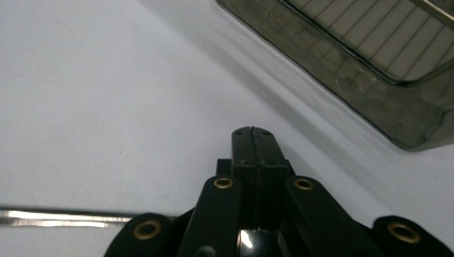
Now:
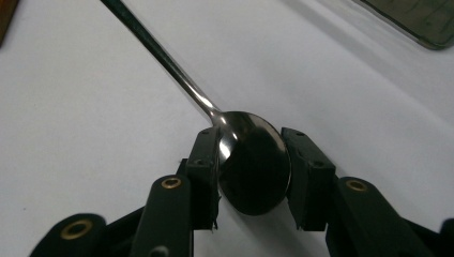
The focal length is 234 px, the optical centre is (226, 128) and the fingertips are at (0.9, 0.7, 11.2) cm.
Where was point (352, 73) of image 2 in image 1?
[329, 181]
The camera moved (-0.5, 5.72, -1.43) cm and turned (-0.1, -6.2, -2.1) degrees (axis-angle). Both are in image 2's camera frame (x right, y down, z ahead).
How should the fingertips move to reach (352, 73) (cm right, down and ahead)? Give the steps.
In image 1: (329, 181)
Lens distortion: small
Without the rotation = (329, 181) rotated by (0.1, 6.2, 2.1) degrees = (359, 188)
Shift in y = 188 − 73 = 115 px
Pixels from centre = 188 − 128 = 60 px
Depth = (focal length × move down − pixels from centre × move ahead) / shift = (234 × 5.72 − 60 × (-1.43)) / 115 = (1338.48 − (-85.8)) / 115 = 1424.28 / 115 = 12.4 cm
Right of the camera = (x − centre x) × depth / focal length = (352 − 226) × 12.4 / 234 = 6.7 cm
Down from the camera = (y − centre y) × depth / focal length = (73 − 128) × 12.4 / 234 = -2.9 cm
Offset = (right, down, depth) − fingertips = (6.7, -2.9, 12.4) − (0.9, 0.7, 11.2) = (5.8, -3.6, 1.2) cm
Between the fingers? no
